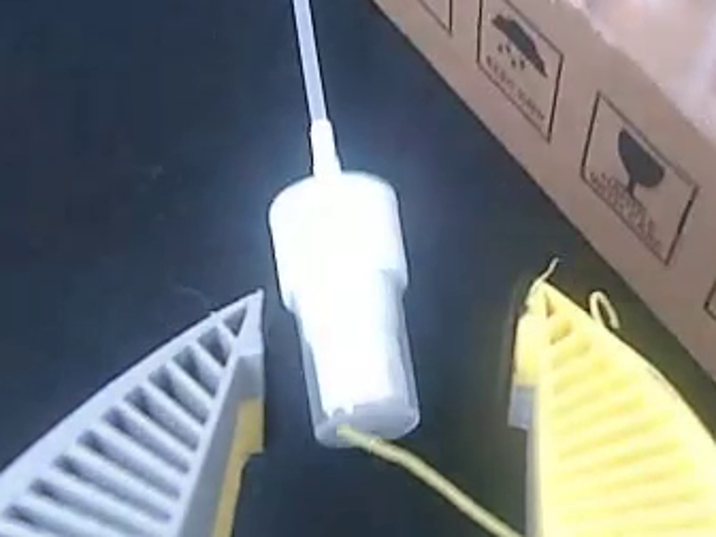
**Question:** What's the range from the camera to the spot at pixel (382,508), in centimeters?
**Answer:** About 16.2 centimeters

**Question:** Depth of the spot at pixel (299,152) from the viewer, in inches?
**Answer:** About 8.0 inches

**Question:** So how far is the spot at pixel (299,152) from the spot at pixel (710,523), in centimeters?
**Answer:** About 12.9 centimeters

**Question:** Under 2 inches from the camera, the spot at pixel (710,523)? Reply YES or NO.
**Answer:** NO

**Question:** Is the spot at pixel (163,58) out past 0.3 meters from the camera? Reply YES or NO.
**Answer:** NO

